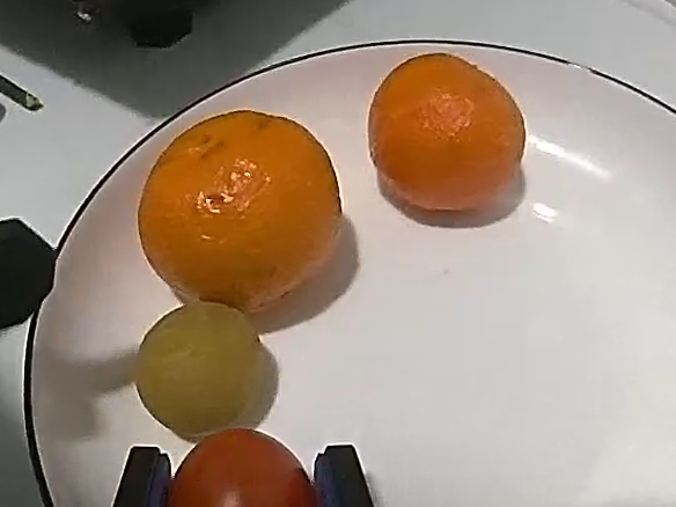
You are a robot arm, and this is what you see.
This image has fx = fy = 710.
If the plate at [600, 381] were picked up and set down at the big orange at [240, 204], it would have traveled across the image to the left.
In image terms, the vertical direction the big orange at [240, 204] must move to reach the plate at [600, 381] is down.
